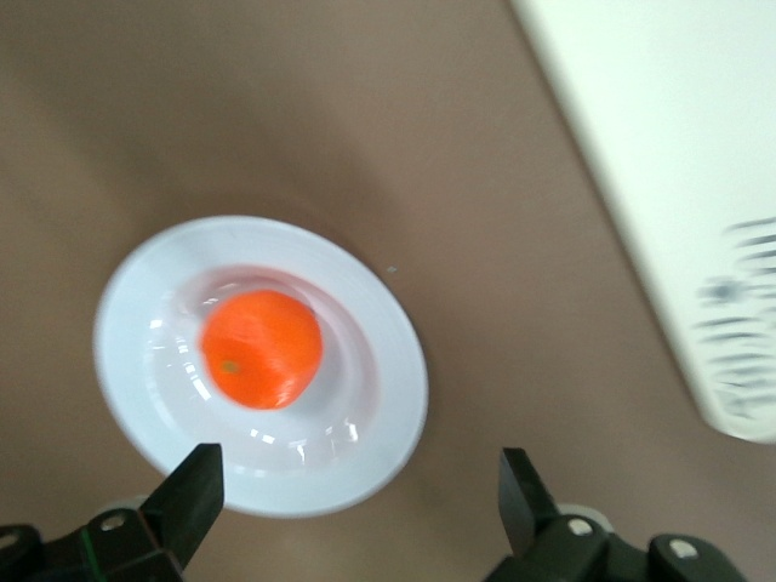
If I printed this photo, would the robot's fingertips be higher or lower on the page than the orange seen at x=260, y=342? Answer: Lower
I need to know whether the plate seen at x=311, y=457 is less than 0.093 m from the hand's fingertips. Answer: No
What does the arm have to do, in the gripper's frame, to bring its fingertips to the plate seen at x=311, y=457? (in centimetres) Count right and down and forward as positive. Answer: [-4.7, 6.6, 16.0]
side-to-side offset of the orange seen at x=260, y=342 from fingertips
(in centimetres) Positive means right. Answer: -6.2
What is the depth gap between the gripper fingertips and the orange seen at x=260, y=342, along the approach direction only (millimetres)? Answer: 97
